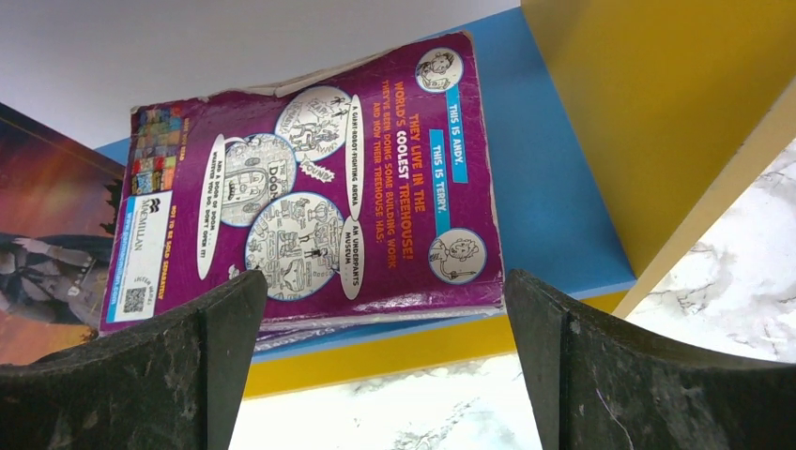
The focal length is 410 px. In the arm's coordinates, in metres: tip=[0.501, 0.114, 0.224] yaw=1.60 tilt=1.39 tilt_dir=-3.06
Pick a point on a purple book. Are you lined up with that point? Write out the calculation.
Purple book: at (311, 180)
Going straight down, the gripper lands at: (397, 294)
Offset right in the image ≈ -0.039 m
Offset up in the image ≈ 0.057 m
Image right, in the arm's axes = (cos(yaw), sin(yaw)) = (cos(1.60), sin(1.60)) = (-0.029, 1.000)
Image up, in the arm's axes = (-sin(yaw), cos(yaw)) = (-1.000, -0.029)
Move = offset right × image right + offset up × image up = -0.039 × (-0.029, 1.000) + 0.057 × (-1.000, -0.029) = (-0.056, -0.041) m
Target = tip + move = (0.501, 0.114) + (-0.056, -0.041) = (0.445, 0.073) m
Length of the move = √((-0.056)² + (-0.041)²) = 0.069 m
Lined up (within 0.02 m)? 0.069 ≥ 0.02, so no
